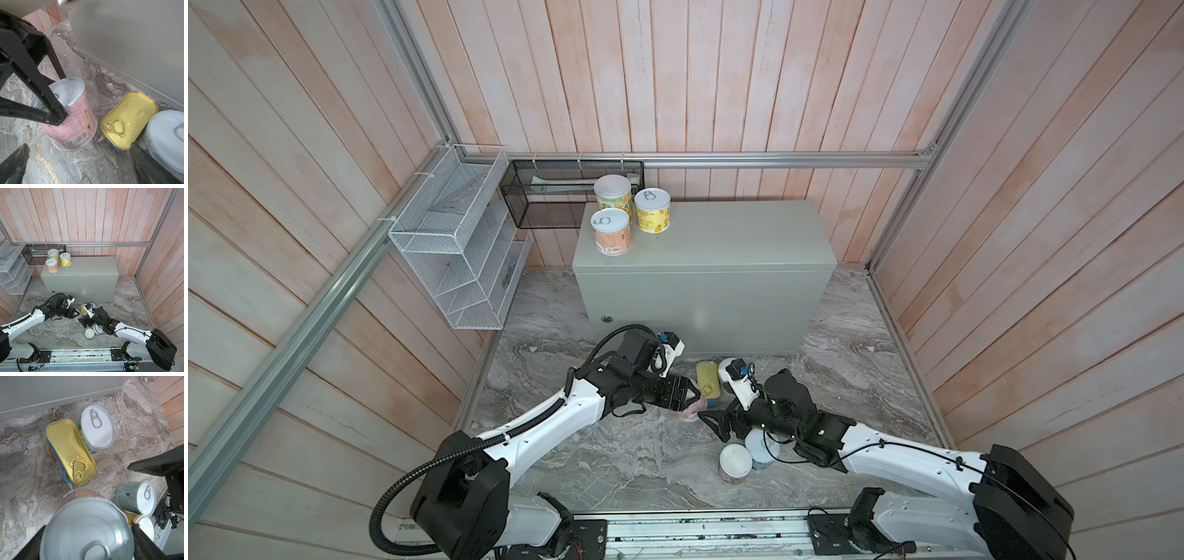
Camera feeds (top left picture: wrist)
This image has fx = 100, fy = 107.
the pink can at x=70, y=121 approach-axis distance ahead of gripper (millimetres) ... 21
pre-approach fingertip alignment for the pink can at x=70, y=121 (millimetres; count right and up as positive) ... -7, +12
